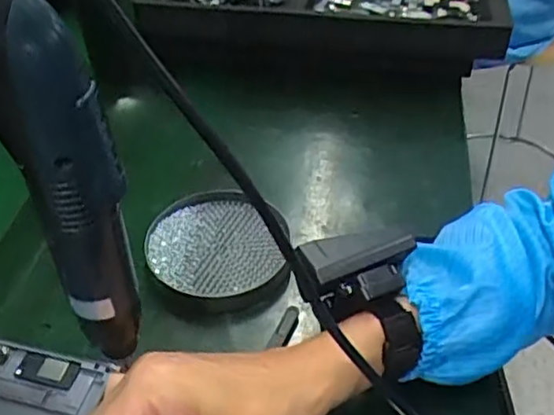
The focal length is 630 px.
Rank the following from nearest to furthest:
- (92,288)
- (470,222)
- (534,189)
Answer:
(92,288)
(470,222)
(534,189)

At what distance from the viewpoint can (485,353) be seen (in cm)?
38.0

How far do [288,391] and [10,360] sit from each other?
0.21m

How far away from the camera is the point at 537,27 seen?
124.2 cm

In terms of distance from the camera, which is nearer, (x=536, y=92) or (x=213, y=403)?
(x=213, y=403)

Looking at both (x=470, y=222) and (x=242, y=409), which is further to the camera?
(x=470, y=222)

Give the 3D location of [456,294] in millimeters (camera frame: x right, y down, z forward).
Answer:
(102, 49, 357)

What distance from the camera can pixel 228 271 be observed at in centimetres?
48.2

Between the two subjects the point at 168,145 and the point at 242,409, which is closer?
the point at 242,409

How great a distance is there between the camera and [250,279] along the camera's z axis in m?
0.48

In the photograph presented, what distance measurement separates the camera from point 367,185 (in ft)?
1.87

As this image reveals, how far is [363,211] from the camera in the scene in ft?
1.77

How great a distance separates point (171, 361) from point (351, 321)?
10.4 cm

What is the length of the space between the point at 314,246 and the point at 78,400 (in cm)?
17.7

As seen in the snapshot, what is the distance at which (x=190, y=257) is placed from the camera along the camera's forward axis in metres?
0.49

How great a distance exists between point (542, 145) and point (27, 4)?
213.7 centimetres

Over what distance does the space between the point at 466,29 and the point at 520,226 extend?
0.27m

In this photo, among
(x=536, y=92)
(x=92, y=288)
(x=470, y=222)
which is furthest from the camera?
(x=536, y=92)

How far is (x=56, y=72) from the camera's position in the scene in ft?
0.70

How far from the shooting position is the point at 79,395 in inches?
15.28

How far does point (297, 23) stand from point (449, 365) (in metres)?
0.38

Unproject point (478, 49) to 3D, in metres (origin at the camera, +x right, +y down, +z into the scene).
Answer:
(0.197, -0.156, 0.620)

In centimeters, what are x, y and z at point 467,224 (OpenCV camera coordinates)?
(12.1, 1.1, 40.1)
